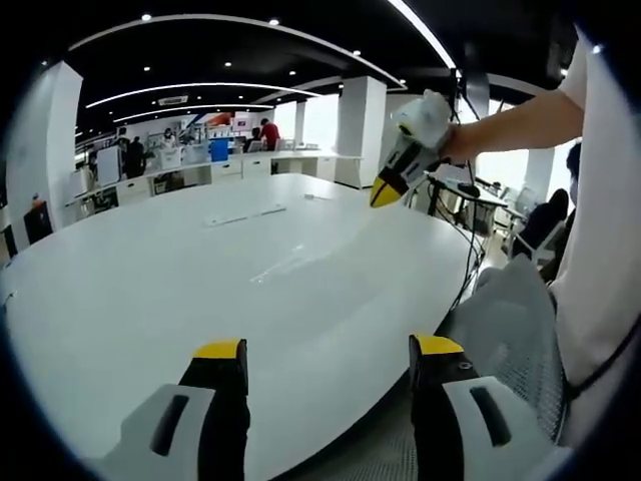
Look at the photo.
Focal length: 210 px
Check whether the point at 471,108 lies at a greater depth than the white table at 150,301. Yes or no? yes
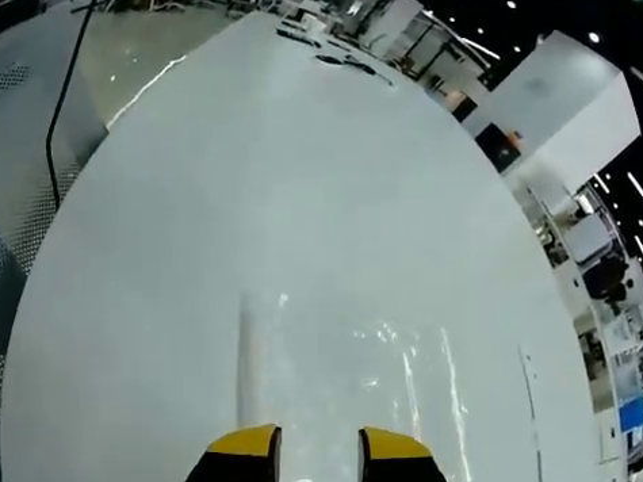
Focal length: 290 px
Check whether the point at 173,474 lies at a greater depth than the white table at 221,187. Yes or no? no
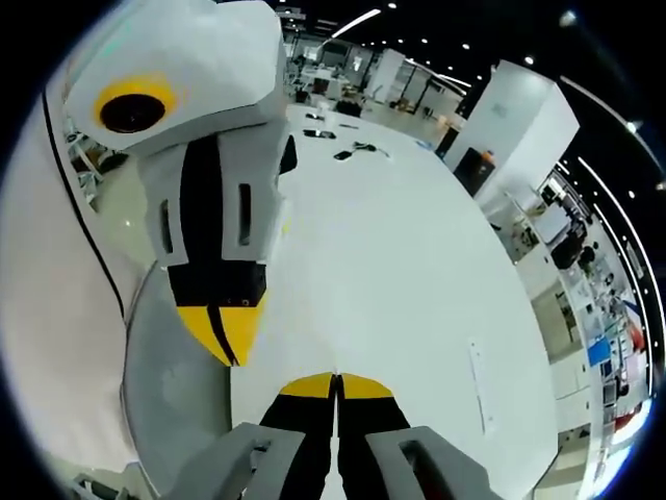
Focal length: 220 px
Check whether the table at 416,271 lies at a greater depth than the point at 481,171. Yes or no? no
